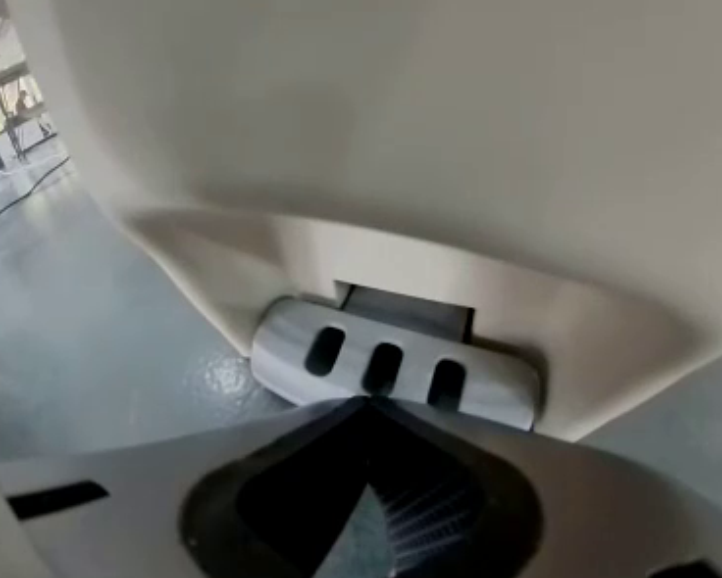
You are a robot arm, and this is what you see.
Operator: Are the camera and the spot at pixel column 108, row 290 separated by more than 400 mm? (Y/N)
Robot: N
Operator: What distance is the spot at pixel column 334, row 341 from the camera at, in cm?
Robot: 14 cm
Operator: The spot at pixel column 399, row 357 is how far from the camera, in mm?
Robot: 135 mm
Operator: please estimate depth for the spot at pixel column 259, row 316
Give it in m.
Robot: 0.15 m
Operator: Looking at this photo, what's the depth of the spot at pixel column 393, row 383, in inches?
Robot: 5 in
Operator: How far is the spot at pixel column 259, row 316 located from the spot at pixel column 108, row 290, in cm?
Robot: 15 cm
